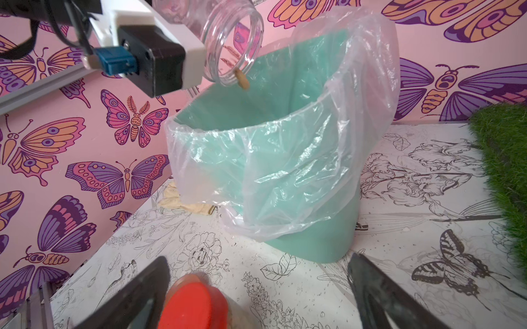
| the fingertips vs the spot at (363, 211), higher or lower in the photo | lower |
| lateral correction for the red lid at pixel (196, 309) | left |
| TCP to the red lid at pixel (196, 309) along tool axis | 4.3 cm |
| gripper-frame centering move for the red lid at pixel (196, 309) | 6.4 cm to the left / 12.3 cm down |
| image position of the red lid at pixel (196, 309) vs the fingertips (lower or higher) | lower |
